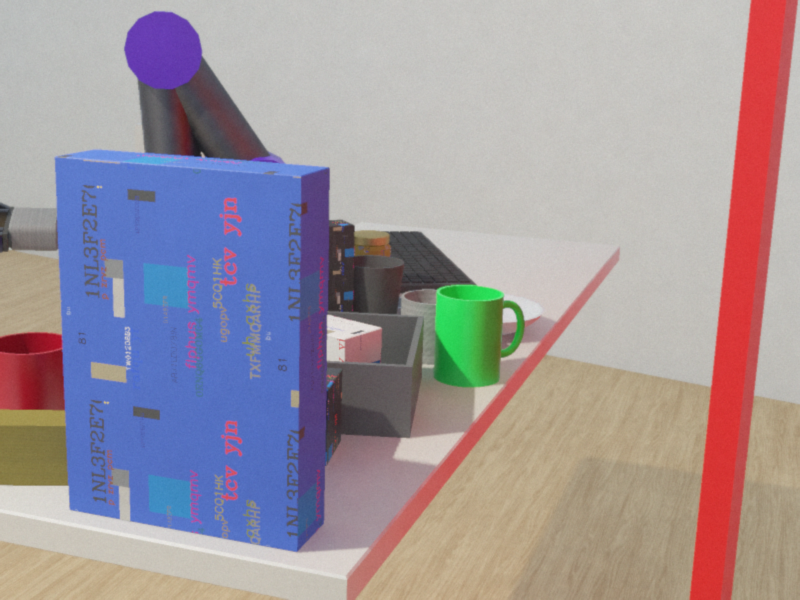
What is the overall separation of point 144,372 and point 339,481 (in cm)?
22.5

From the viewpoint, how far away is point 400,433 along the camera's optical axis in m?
1.152

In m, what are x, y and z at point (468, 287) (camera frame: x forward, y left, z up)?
(1.365, -0.082, 0.015)

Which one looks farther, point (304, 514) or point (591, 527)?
point (591, 527)

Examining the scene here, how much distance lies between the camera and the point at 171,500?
929mm

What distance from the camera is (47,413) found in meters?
1.028

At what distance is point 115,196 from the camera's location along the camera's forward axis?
88.3 cm

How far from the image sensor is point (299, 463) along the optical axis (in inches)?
34.90

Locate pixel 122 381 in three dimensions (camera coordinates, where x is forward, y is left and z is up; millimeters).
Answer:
(918, 222, -65)

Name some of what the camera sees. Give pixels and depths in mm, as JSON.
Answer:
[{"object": "mug", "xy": [472, 335], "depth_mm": 1301}]

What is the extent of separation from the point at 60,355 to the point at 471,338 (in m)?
0.453

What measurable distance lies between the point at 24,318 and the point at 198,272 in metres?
4.175

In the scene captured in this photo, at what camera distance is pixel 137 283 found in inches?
35.18

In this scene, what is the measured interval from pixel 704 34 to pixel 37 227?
3102mm

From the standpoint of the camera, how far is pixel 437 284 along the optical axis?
1.753 metres

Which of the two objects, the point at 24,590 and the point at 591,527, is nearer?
the point at 24,590

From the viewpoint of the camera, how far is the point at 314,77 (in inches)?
191.37

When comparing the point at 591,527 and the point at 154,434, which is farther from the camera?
the point at 591,527
